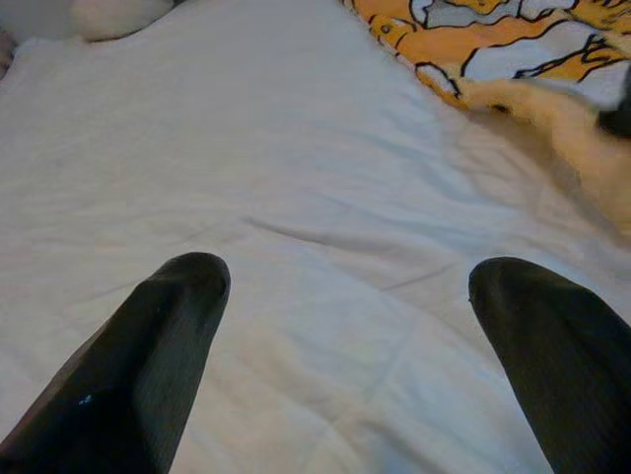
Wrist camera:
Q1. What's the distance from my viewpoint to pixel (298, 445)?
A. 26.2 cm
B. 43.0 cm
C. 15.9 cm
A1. A. 26.2 cm

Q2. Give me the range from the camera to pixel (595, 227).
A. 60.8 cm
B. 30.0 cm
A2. B. 30.0 cm

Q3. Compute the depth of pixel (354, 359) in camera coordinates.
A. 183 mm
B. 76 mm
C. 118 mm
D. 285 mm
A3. D. 285 mm

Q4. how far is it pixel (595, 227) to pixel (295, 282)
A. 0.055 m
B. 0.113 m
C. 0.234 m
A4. C. 0.234 m

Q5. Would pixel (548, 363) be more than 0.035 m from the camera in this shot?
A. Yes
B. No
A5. A. Yes

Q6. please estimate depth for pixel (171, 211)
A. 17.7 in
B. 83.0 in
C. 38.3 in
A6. A. 17.7 in

